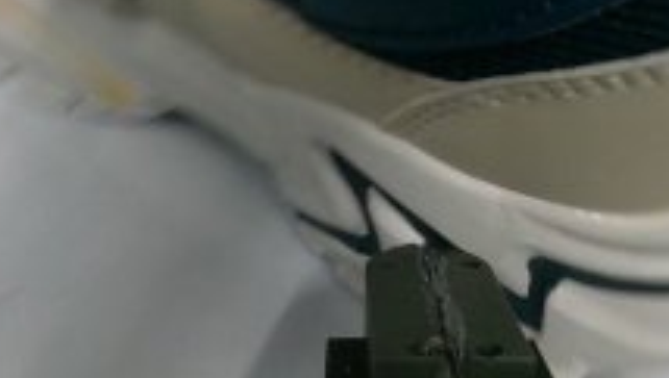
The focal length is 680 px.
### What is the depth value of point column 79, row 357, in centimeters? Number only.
12.2

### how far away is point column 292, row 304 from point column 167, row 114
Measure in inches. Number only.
1.9

